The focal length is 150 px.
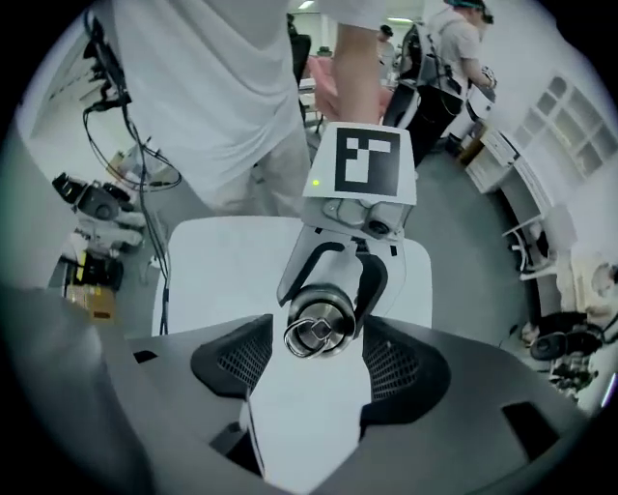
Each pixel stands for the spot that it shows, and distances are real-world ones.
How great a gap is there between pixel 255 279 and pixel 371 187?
0.780 ft

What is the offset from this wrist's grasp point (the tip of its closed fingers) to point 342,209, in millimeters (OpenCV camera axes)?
(30, -85, 14)

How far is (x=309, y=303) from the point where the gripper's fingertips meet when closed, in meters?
0.012

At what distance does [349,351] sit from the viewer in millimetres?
206

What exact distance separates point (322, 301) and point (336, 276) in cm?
14.8

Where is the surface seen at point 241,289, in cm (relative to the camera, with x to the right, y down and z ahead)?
(-13.7, 7.9, 24.7)

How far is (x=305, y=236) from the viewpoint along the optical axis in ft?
0.458

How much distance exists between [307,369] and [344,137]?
31.0cm

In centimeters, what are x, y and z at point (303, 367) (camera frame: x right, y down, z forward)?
(-2.1, 20.3, 20.3)

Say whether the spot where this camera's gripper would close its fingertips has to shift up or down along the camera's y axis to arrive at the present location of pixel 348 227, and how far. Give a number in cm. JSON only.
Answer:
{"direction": "up", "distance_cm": 7.0}

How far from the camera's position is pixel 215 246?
10.79 inches

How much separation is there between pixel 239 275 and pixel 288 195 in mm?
384

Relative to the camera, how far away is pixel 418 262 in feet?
0.800

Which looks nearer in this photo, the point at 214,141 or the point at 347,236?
the point at 347,236

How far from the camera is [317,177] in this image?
0.105 meters

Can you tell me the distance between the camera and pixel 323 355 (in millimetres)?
96

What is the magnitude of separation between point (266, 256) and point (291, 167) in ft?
1.064

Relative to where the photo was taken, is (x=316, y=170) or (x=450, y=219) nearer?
(x=316, y=170)

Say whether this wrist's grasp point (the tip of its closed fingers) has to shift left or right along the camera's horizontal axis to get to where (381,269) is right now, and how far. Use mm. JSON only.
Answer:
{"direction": "right", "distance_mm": 72}

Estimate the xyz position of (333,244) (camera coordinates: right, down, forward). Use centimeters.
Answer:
(1.7, -0.3, 13.8)

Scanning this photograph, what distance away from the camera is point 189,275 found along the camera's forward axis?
10.15 inches

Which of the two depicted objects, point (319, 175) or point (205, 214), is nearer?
point (319, 175)

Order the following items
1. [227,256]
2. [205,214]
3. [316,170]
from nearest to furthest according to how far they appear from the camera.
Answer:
[316,170] → [227,256] → [205,214]

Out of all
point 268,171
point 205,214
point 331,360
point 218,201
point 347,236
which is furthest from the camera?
point 205,214

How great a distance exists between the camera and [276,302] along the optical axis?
0.781ft

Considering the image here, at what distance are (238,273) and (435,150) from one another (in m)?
2.422

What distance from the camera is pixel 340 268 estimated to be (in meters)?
0.250
